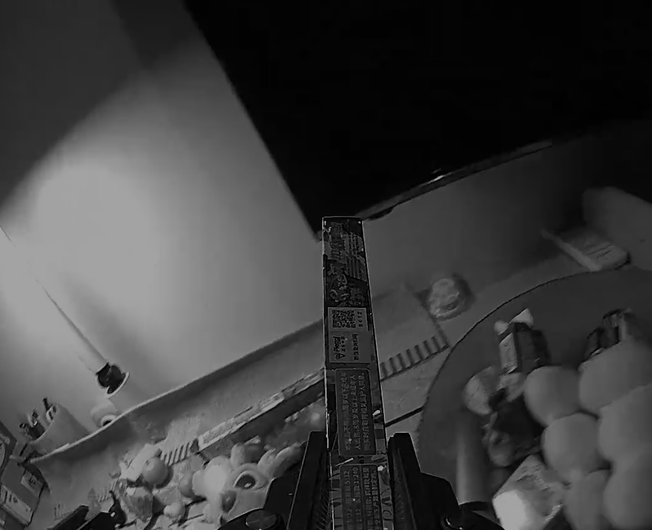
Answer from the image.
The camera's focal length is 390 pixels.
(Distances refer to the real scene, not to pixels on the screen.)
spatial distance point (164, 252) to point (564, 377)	44.7 centimetres.
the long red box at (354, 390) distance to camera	11.6 centimetres.
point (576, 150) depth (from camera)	43.2 centimetres.
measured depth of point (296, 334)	47.4 centimetres.
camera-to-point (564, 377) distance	18.8 centimetres.
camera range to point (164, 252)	46.4 centimetres.
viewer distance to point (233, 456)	33.2 centimetres.
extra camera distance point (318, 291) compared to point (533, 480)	32.3 centimetres.
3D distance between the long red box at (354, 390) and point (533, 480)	14.3 centimetres.
